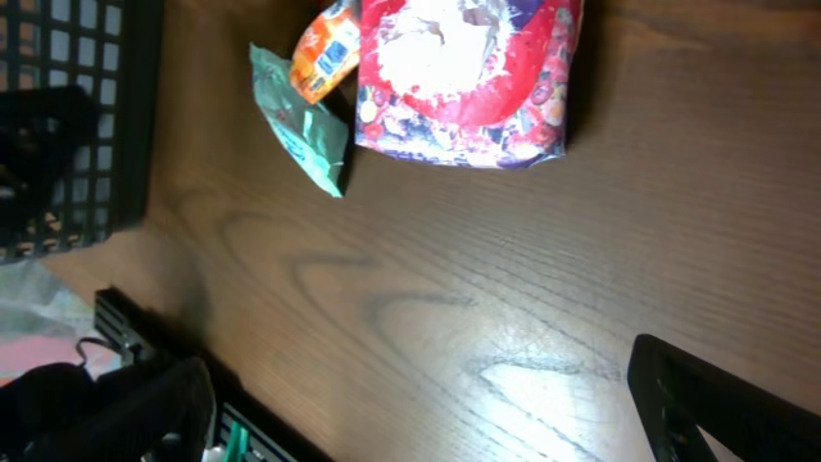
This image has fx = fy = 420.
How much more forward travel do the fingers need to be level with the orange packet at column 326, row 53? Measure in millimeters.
237 mm
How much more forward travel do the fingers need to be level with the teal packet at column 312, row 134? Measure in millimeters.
223 mm
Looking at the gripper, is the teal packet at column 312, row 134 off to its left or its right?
left
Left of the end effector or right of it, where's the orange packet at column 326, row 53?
left
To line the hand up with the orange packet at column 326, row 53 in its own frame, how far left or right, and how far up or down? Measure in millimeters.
left: 57 mm; up: 63 mm
